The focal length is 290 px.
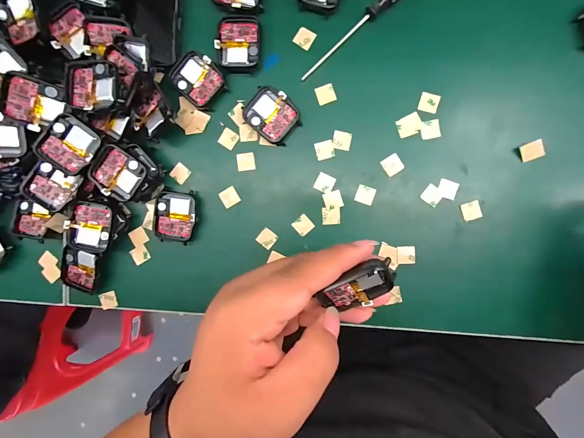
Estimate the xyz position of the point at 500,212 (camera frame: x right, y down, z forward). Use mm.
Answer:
(180, -5, 248)

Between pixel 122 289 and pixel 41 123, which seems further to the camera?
pixel 122 289

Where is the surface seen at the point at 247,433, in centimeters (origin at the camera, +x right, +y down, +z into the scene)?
(-2.1, 10.2, 13.6)

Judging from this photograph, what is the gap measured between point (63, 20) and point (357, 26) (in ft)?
0.807

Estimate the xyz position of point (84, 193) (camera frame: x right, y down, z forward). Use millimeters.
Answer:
(-181, -23, 250)

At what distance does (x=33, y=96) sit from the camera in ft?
0.727

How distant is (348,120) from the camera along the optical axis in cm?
25.1

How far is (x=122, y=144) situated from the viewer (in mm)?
242

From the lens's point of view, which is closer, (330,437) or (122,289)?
(330,437)

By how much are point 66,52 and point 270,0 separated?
6.98 inches

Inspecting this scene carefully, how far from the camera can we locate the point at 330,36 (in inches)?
9.72

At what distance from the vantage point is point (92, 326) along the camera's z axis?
1.051 meters

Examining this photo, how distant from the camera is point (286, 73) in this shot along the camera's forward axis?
0.823ft

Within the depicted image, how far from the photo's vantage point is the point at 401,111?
0.247 m

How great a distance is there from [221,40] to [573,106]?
30.1cm

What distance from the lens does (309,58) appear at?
0.823 ft

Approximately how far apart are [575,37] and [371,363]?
1.117 feet

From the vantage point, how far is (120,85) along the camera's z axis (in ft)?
0.734

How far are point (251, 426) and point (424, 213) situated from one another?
0.673ft

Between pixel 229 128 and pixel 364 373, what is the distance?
26.7 centimetres
